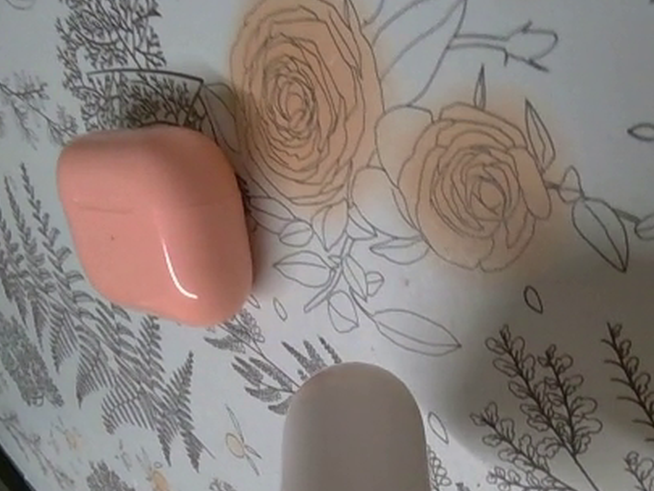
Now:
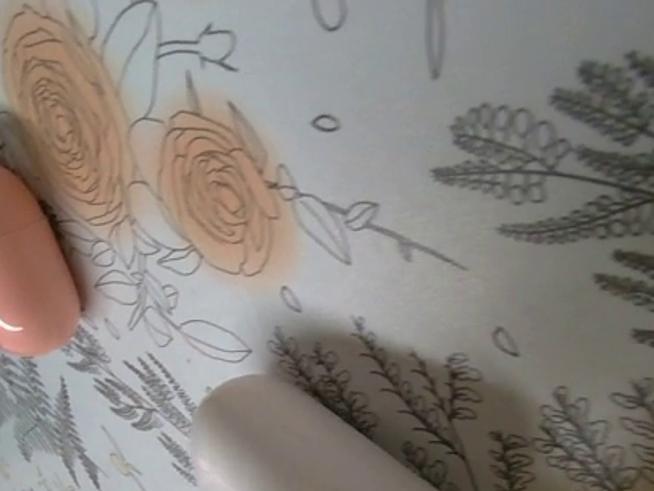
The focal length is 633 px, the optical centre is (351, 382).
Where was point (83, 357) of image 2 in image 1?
[228, 334]
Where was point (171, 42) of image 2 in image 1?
[472, 36]
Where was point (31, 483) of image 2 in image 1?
[105, 456]
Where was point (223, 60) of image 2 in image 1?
[534, 59]
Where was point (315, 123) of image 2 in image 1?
[632, 131]
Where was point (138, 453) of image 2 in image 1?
[264, 436]
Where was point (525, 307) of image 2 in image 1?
out of view
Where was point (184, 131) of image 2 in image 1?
[456, 123]
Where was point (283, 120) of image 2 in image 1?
[591, 124]
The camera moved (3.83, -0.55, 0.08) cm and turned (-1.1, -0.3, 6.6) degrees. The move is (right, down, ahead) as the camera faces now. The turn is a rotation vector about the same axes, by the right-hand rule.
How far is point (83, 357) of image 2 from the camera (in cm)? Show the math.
Same point in image 1: (228, 334)
Lens distortion: small
Without the rotation = (228, 334) rotated by (1.1, 0.3, -6.6) degrees = (226, 336)
Disparity in x = 226 - 83 = 143 px
Pixels from centre = 226 - 351 = -125 px
Depth = (focal length × move right - pixels from centre × move ahead) / disparity = (633 × 3.83 - (-125) × 0.08) / 143 = (2424.39 - (-10)) / 143 = 2434.39 / 143 = 17.0 cm
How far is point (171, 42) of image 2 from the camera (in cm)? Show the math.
Same point in image 1: (472, 36)
Lens distortion: small
Without the rotation = (472, 36) rotated by (1.1, 0.3, -6.6) degrees = (435, 8)
Disparity in x = 435 - 171 = 264 px
Pixels from centre = 435 - 351 = 84 px
Depth = (focal length × move right - pixels from centre × move ahead) / disparity = (633 × 3.83 - 84 × 0.08) / 264 = (2424.39 - 6.72) / 264 = 2417.67 / 264 = 9.2 cm
